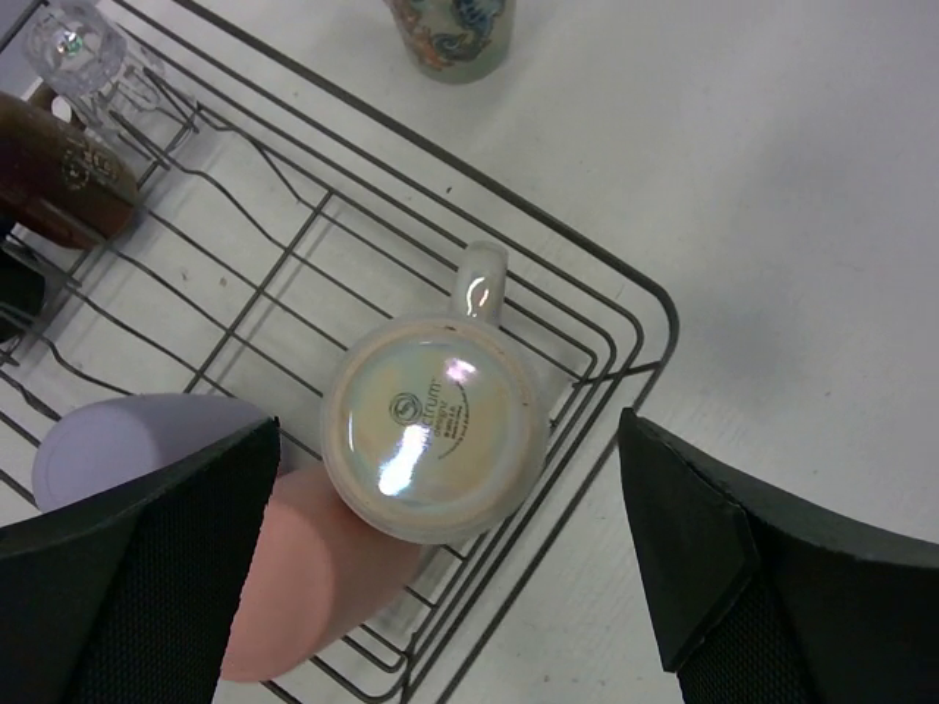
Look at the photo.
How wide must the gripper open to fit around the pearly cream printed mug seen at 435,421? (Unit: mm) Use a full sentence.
Side to side, the width of the pearly cream printed mug seen at 435,421 is about 79 millimetres.
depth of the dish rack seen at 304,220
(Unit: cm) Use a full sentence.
The range from the camera to the dish rack seen at 304,220 is 37.2 centimetres.
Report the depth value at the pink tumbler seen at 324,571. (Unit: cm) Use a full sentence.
Along the camera's viewing axis, the pink tumbler seen at 324,571 is 19.1 centimetres out.
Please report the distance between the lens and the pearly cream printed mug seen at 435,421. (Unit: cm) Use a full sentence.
From the lens, the pearly cream printed mug seen at 435,421 is about 21.0 centimetres away.
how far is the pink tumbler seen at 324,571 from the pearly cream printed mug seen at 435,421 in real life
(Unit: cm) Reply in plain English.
Straight-line distance, the pearly cream printed mug seen at 435,421 to the pink tumbler seen at 324,571: 6.3 centimetres.
